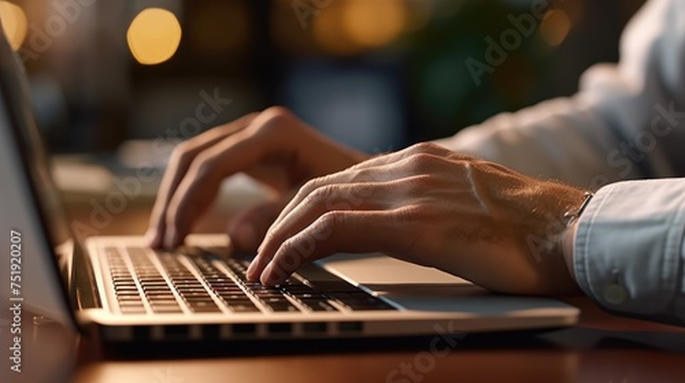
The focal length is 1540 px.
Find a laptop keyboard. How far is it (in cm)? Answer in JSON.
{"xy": [222, 286], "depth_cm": 76.2}
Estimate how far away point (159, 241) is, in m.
1.03
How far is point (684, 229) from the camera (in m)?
0.71
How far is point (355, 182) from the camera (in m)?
0.79
